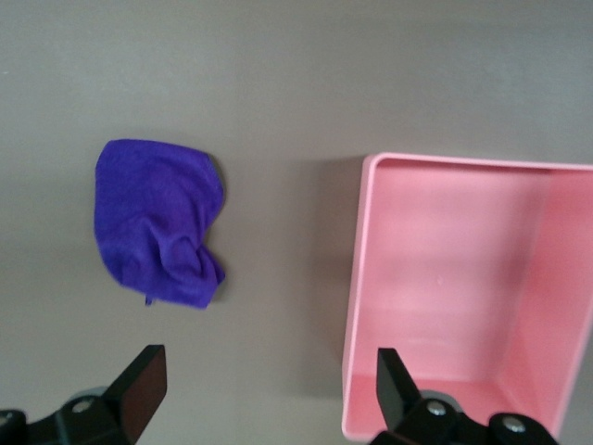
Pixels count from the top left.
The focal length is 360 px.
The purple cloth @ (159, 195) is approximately 134 millimetres in width.
